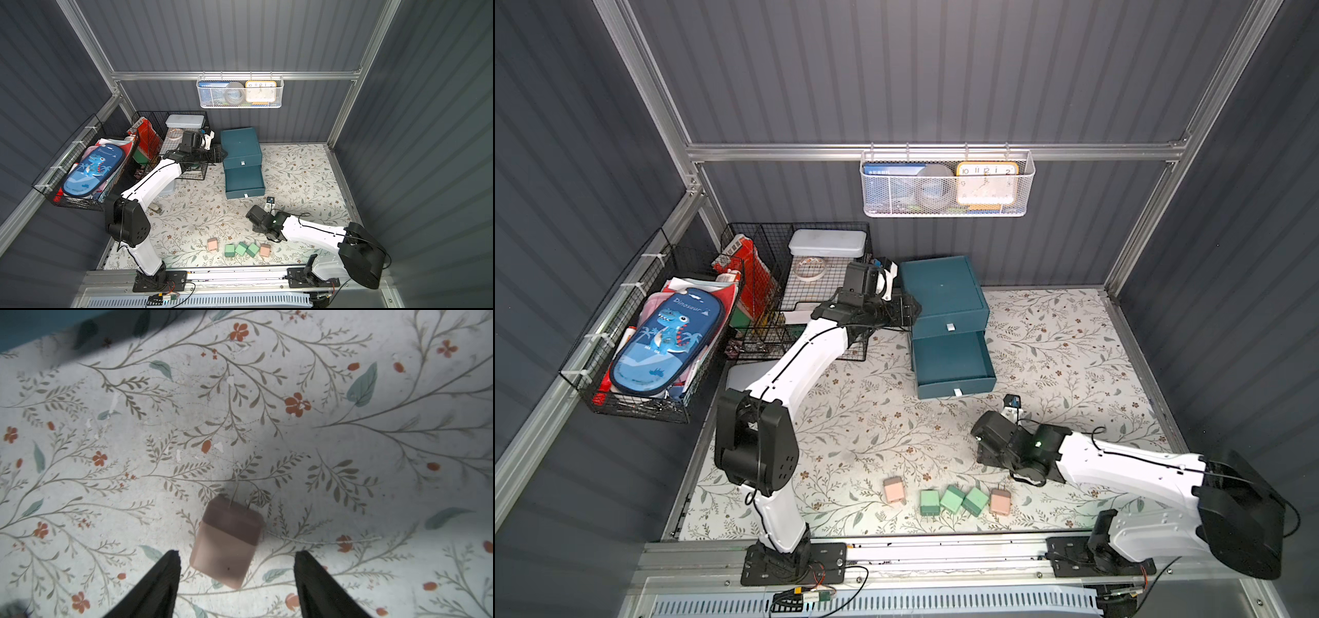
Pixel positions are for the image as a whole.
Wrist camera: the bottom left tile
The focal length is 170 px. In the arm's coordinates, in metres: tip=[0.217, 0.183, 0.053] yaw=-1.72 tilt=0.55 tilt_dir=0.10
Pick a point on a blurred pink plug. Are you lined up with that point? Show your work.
Blurred pink plug: pixel (226, 542)
Going straight down, the gripper lands at: (245, 546)
Error right in the picture ≈ -0.011 m
Error up in the picture ≈ 0.002 m
Picture right, in the arm's axes = (cos(yaw), sin(yaw)) = (cos(-1.72), sin(-1.72)) = (-0.149, -0.989)
Picture up, in the arm's axes = (-sin(yaw), cos(yaw)) = (0.989, -0.149)
Move = error right × picture right + error up × picture up = -0.011 × (-0.149, -0.989) + 0.002 × (0.989, -0.149) = (0.004, 0.011) m
New position = tip + move = (0.217, 0.183) + (0.004, 0.011) = (0.221, 0.194) m
Distance to move = √(0.004² + 0.011²) = 0.012 m
Lined up (within 0.02 m)? 0.012 < 0.02, so yes
